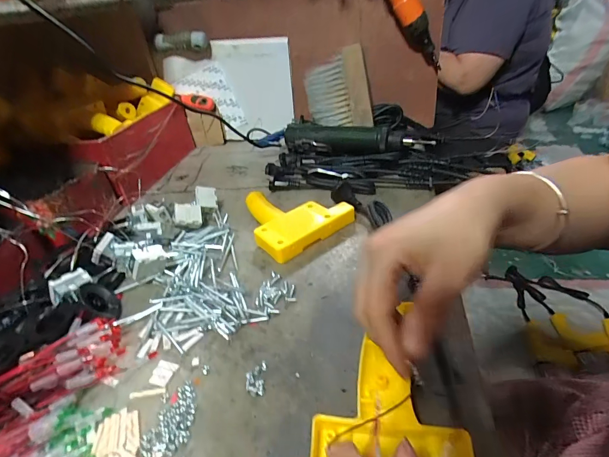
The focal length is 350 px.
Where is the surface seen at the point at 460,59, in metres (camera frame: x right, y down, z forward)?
(0.434, -0.472, 0.969)

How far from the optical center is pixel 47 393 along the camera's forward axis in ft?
0.976

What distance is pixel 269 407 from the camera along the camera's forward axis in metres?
0.276

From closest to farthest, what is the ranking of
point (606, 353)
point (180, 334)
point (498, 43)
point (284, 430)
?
point (284, 430), point (180, 334), point (498, 43), point (606, 353)

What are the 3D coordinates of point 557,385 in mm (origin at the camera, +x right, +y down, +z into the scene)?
(315, 195, 433)

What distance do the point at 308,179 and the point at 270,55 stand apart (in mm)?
307

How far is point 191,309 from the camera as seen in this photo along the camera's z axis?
0.364 metres

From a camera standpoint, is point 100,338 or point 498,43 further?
point 498,43

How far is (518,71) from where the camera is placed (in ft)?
3.323

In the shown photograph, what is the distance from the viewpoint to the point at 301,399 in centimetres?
27.8

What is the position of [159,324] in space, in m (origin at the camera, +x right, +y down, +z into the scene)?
(-0.149, 0.098, 0.356)

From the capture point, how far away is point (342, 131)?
567mm

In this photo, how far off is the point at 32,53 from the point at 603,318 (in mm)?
1707

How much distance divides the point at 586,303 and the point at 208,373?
4.606 ft

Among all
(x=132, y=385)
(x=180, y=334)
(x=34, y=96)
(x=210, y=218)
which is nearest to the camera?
(x=132, y=385)

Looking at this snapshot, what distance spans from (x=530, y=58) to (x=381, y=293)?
44.23 inches

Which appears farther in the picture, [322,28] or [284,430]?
[322,28]

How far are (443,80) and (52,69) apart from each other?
90.1 cm

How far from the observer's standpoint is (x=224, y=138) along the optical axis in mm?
807

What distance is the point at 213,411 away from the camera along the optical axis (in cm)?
27.9

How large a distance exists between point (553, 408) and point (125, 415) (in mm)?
461

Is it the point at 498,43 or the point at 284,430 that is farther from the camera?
the point at 498,43

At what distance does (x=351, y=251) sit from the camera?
0.426 meters
